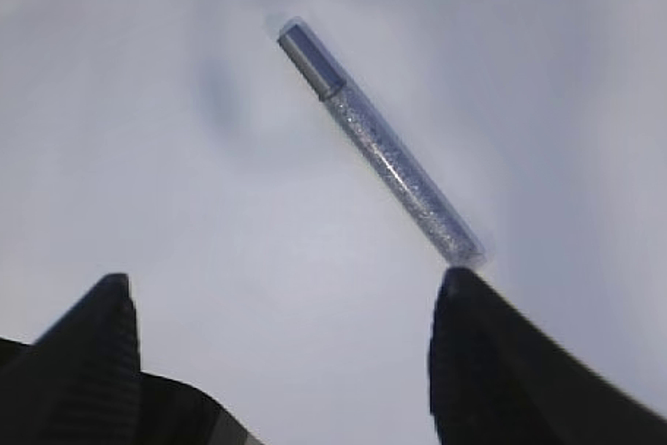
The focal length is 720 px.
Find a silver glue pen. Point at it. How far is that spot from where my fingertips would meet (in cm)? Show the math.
Where the fingertips would meet: at (279, 292), depth ≈ 12.1 cm
Silver glue pen: at (347, 103), depth ≈ 29.8 cm
Ahead = object depth - fingertip depth = 29.8 - 12.1 = 17.7 cm
Right of the fingertips ≈ 2.6 cm
Down from the fingertips ≈ -4.1 cm
Straight-line distance = sqrt(ahead^2 + right^2 + down^2) = sqrt(17.7^2 + 2.6^2 + (-4.1)^2) = 18.4 cm
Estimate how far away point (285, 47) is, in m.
0.298
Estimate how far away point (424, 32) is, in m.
0.300
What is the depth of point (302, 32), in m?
0.298
